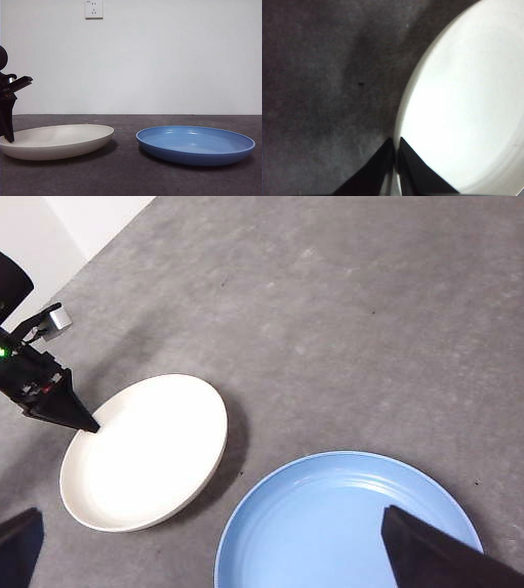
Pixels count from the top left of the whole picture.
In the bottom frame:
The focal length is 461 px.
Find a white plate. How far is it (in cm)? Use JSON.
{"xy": [147, 454], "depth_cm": 50.7}
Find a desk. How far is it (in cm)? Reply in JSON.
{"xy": [367, 299], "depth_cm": 54.0}
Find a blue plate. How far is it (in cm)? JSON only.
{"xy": [348, 556], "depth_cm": 36.9}
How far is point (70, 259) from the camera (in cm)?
148.4
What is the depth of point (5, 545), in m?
0.103
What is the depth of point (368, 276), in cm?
56.3
